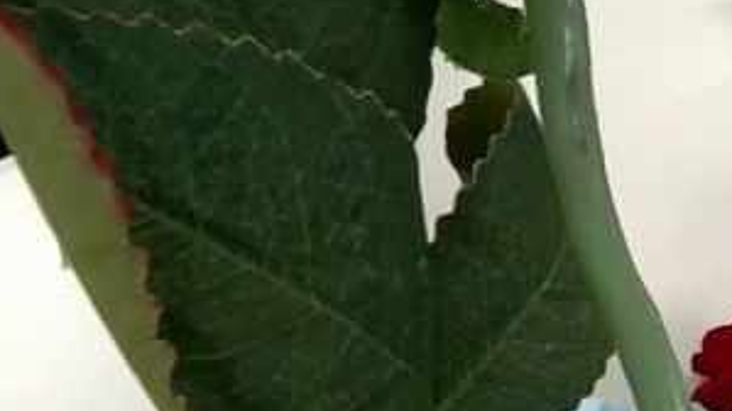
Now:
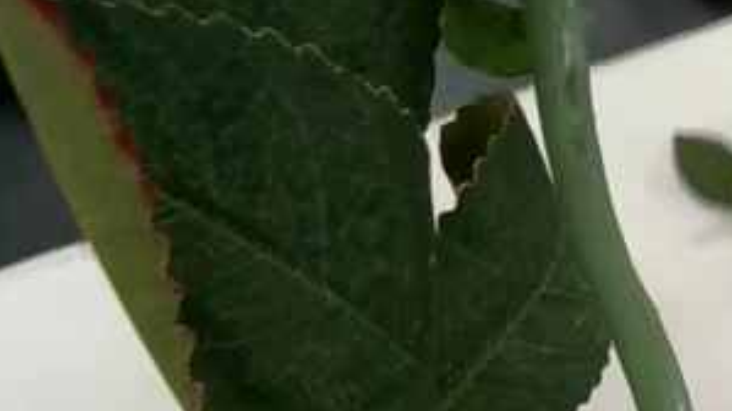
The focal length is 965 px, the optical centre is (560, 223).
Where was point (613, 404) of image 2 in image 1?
[699, 238]
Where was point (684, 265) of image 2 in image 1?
out of view
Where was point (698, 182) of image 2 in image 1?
out of view
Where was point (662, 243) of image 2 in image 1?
out of view
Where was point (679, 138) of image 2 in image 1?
out of view
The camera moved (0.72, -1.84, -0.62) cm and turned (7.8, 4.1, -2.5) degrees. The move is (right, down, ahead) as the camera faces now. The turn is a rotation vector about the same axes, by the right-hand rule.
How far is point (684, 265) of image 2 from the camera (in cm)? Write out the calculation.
Match in image 1: out of view, so can't triangulate
Depth ≈ 62.4 cm
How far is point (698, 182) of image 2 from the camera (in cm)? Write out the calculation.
Match in image 1: out of view, so can't triangulate
Depth ≈ 67.0 cm
